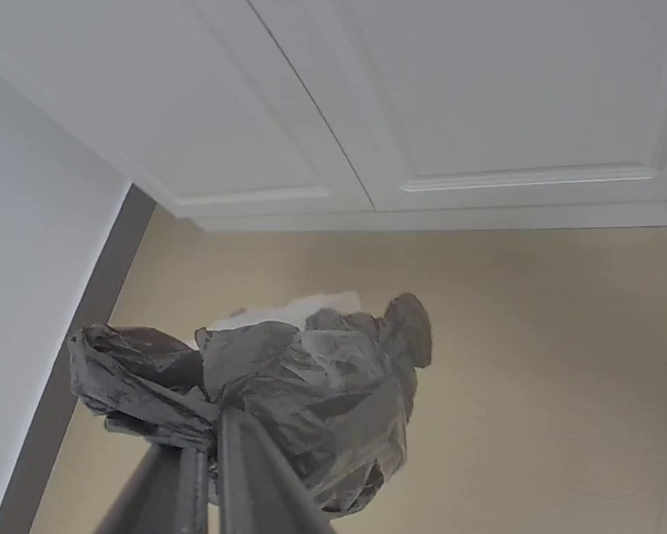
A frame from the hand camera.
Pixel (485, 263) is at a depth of 570 millimeters.
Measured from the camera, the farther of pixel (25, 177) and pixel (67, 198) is pixel (67, 198).
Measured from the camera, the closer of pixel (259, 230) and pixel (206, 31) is pixel (206, 31).
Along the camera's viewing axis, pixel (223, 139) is 456 millimeters out.
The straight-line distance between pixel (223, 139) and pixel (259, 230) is 299 millimeters.
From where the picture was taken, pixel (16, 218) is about 565 millimeters away.
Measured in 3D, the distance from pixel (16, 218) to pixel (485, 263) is 811 millimeters.
